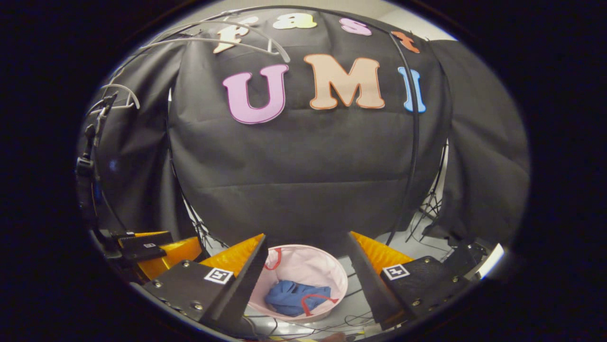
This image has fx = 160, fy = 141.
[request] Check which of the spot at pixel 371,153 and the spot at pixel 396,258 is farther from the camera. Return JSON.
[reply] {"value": "spot at pixel 371,153"}
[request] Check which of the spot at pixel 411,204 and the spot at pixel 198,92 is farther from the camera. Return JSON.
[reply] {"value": "spot at pixel 411,204"}
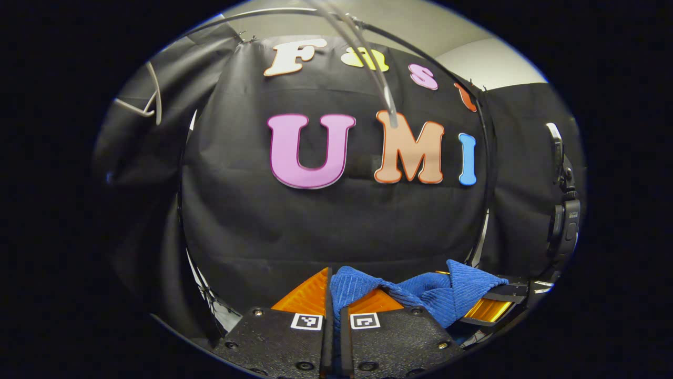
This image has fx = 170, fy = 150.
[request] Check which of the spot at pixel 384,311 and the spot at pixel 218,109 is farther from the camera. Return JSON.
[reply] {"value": "spot at pixel 218,109"}
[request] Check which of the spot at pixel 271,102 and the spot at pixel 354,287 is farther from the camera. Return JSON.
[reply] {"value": "spot at pixel 271,102"}
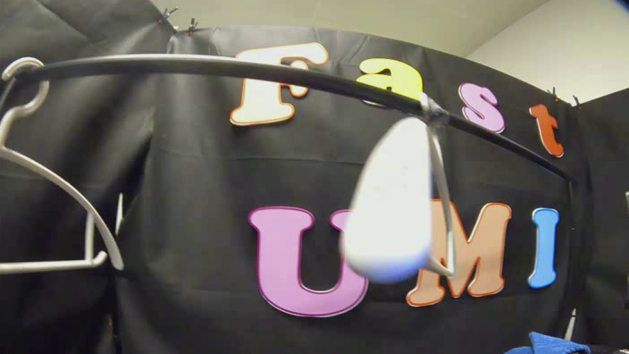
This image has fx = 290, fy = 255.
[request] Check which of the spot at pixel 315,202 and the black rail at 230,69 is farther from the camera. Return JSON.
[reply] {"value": "spot at pixel 315,202"}
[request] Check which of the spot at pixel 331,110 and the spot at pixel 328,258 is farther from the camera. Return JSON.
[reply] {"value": "spot at pixel 331,110"}
